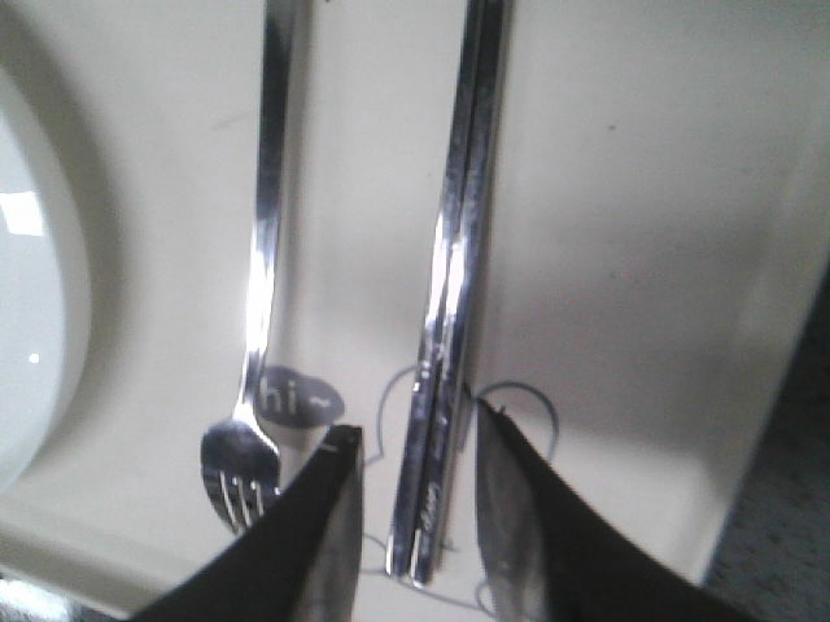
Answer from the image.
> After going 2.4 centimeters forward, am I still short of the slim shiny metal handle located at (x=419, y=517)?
Yep
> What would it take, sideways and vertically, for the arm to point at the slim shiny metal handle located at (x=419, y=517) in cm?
0.1 centimeters to the left and 5.0 centimeters down.
